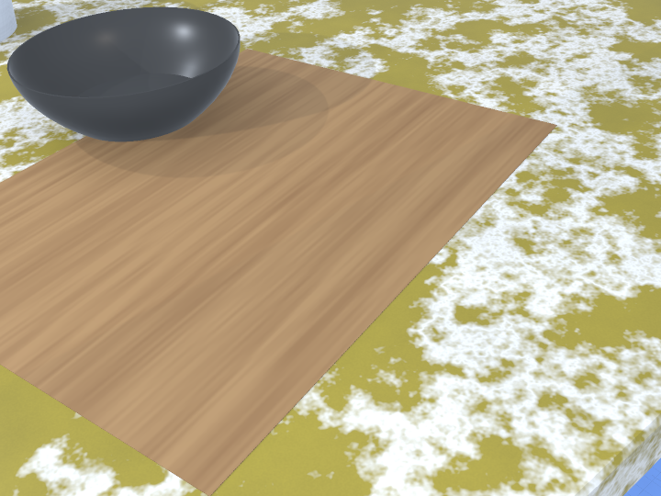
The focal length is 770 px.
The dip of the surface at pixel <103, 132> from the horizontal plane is 48°.
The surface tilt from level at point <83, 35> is 69°.
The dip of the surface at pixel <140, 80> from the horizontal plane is 0°.
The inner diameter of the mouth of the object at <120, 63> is 12.5 centimeters.
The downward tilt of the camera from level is 37°.
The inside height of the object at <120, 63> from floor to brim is 3.4 centimeters.
